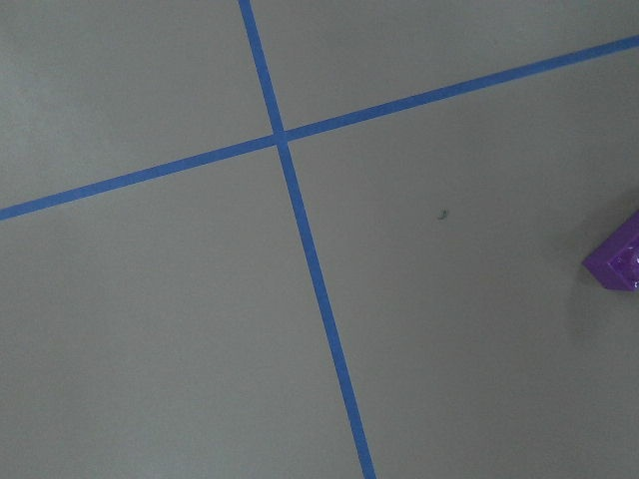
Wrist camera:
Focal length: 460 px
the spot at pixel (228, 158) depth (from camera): 16 in.
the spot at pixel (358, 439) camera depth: 16 in.
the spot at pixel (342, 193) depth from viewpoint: 16 in.
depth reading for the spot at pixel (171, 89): 17 in.
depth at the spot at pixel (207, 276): 16 in.
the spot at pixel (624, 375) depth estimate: 15 in.
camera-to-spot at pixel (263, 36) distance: 17 in.
